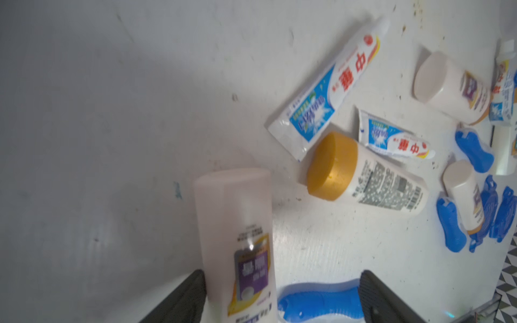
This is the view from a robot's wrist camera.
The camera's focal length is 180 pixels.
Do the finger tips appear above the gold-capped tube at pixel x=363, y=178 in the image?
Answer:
No.
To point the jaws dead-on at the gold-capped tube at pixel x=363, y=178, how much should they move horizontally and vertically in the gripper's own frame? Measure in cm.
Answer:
Move 6 centimetres right and 3 centimetres up.
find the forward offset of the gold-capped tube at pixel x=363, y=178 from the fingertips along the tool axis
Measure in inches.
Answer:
Something like 2 inches.
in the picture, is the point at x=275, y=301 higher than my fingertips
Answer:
No.
